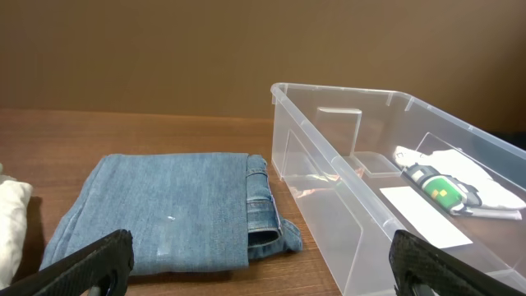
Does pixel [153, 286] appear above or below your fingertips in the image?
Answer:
below
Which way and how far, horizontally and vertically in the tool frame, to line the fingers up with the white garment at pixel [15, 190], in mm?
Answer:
279 to the left / 100 down
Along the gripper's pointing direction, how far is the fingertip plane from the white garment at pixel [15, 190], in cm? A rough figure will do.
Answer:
17
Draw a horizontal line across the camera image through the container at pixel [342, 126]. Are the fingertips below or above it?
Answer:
below
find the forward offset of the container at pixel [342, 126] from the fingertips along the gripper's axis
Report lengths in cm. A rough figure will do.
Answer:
39
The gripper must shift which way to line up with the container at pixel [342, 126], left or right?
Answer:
right
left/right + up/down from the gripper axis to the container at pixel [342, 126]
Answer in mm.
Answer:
144 to the right / 107 down
